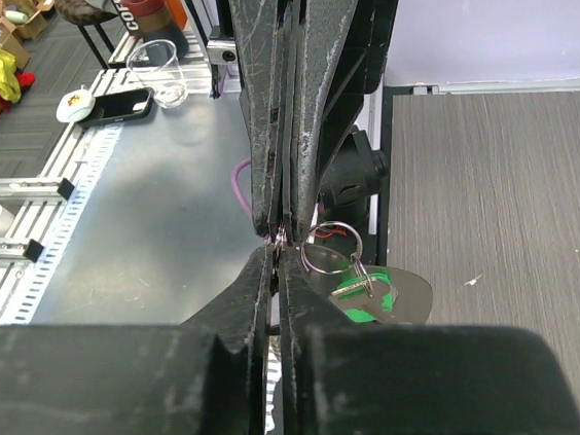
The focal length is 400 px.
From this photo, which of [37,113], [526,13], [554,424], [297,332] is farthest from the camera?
[37,113]

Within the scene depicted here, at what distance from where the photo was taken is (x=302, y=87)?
0.122 meters

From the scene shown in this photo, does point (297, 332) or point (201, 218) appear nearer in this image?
point (297, 332)

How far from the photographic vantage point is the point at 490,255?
0.486 m

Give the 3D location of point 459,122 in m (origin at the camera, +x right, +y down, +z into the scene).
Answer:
(0.252, -0.141, 0.599)

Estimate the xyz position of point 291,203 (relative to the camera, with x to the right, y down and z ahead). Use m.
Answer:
(0.000, -0.005, 0.128)

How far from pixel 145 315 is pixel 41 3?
3159 mm

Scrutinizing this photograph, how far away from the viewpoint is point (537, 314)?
1.449 feet

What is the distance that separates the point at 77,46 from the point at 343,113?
2854 millimetres

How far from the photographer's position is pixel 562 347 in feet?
1.381

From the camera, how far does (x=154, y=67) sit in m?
0.738

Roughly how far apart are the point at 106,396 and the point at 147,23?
2.814 feet

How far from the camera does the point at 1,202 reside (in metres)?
0.684

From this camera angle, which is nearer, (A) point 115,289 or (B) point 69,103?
(A) point 115,289

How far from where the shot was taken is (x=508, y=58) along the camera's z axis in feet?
2.116

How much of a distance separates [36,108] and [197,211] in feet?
6.950

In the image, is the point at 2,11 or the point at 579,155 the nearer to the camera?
the point at 579,155

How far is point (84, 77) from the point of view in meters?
2.250

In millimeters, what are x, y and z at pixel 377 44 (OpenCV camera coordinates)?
(35, -68, 158)

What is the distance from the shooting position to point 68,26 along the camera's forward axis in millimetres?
2625

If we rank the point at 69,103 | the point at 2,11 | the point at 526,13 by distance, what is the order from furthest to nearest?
1. the point at 2,11
2. the point at 69,103
3. the point at 526,13

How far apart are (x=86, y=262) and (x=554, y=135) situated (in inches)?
27.17
